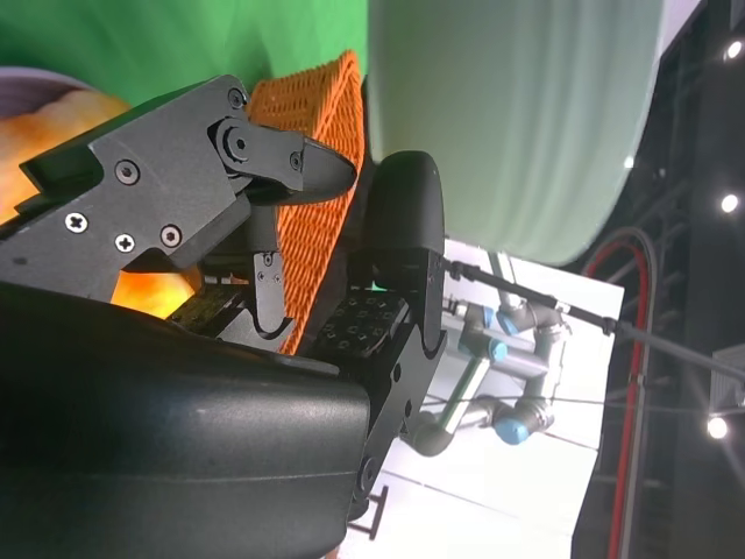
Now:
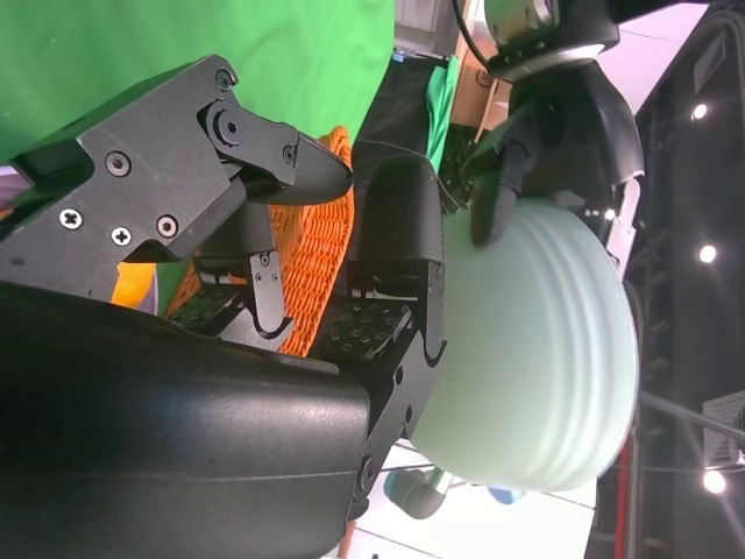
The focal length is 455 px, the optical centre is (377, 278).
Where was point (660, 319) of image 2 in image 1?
[674, 270]
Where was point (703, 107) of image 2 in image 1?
[738, 45]
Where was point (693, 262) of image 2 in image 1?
[713, 212]
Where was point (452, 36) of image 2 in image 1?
out of view
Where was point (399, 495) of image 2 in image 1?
[410, 434]
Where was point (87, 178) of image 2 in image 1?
on the gripper
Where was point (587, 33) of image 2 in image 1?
out of view
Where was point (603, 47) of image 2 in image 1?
out of view
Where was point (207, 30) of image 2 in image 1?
out of view
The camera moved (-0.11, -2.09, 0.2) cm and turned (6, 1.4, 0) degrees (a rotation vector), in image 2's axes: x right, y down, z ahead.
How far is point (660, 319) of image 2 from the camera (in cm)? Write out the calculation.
Same point in image 1: (674, 270)
Lens distortion: small
Corrected for the turn = (674, 270) rotated by (-6, -1.4, 0) degrees = (659, 318)
Shift in x = 659 - 660 = -1 px, too small to triangulate
Depth by eye ≈ 449.5 cm
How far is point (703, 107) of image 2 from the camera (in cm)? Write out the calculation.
Same point in image 1: (738, 45)
Lens distortion: small
Corrected for the turn = (738, 45) rotated by (-6, -1.4, 0) degrees = (705, 106)
Shift in x = 705 - 703 = 2 px, too small to triangulate
Depth by eye ≈ 455.8 cm
